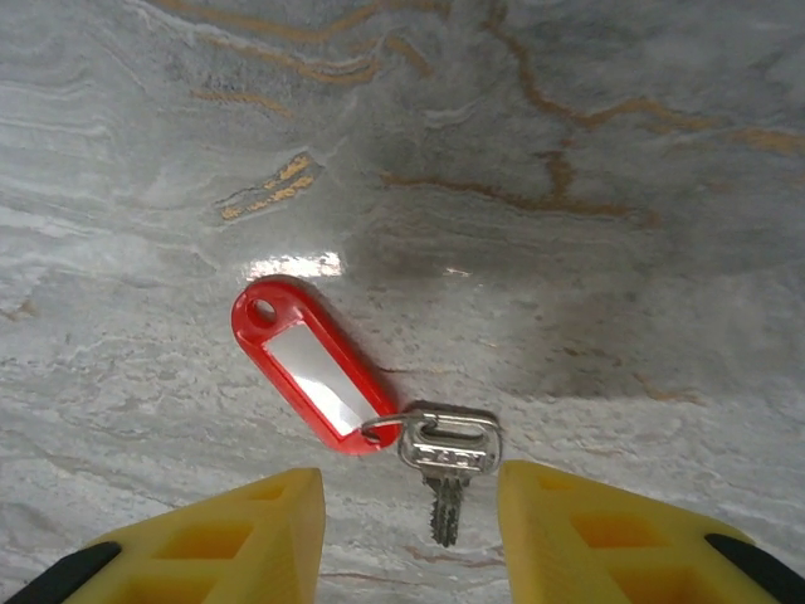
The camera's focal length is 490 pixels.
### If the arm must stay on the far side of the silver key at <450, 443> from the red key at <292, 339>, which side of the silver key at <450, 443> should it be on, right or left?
right

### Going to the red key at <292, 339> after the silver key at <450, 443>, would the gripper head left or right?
left

